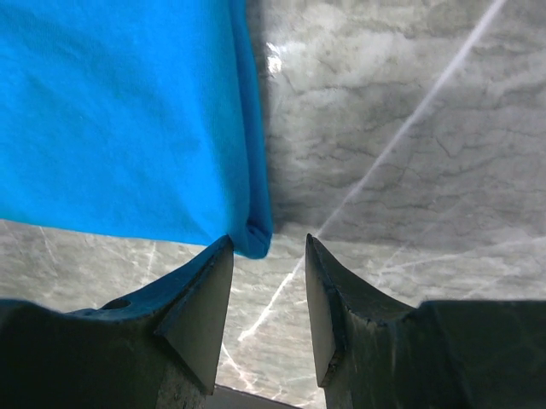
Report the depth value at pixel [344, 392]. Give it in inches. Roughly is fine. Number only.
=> 3
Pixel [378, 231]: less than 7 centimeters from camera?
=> No
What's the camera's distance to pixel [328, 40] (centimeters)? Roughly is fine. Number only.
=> 10
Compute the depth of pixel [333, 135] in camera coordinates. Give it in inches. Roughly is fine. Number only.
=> 5
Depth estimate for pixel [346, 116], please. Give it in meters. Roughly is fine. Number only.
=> 0.11
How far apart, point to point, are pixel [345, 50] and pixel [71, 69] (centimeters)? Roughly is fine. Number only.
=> 10
